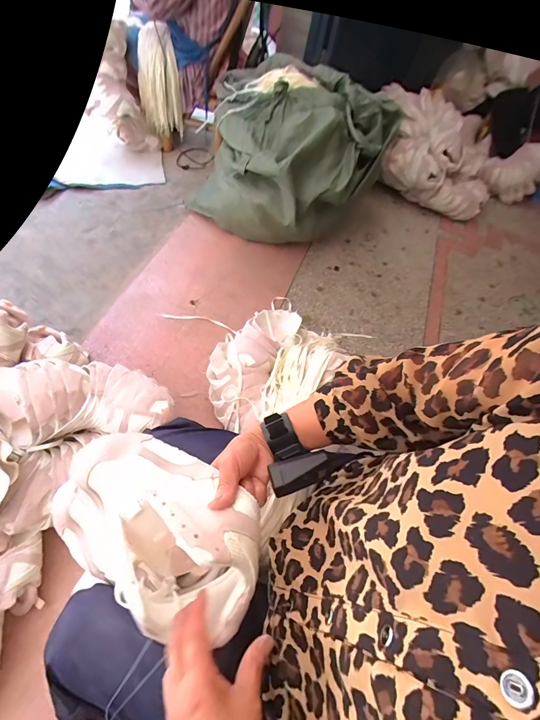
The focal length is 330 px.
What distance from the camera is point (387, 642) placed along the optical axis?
0.626 feet

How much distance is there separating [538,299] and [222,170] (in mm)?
1430

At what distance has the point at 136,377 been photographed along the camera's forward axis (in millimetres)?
764

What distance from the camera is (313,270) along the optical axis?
135.7 cm

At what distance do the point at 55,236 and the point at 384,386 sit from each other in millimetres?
1427

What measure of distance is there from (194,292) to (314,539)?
0.976 m

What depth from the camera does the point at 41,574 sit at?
0.651m

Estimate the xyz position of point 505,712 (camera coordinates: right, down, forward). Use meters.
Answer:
(0.096, 0.143, 0.131)

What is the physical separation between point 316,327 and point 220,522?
937 mm

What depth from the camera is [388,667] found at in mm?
184

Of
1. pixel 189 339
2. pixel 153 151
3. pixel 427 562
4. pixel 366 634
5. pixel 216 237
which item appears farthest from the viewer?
pixel 153 151

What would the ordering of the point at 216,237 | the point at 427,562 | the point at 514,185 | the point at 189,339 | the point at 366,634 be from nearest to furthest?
the point at 427,562 → the point at 366,634 → the point at 189,339 → the point at 216,237 → the point at 514,185

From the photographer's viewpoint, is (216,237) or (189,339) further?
(216,237)

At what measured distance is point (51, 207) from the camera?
4.337ft

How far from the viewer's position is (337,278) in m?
1.332

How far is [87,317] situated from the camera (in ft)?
3.467

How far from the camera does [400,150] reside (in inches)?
65.67

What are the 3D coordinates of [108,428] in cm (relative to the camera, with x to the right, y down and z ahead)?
(-35.8, 15.2, 71.1)

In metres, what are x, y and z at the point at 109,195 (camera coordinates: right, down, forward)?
(-0.693, -0.709, 1.406)

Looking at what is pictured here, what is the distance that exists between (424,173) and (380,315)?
79.2 cm

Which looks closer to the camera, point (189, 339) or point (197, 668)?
point (197, 668)

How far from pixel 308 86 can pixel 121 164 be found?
892mm

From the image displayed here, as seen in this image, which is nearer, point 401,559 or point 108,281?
point 401,559
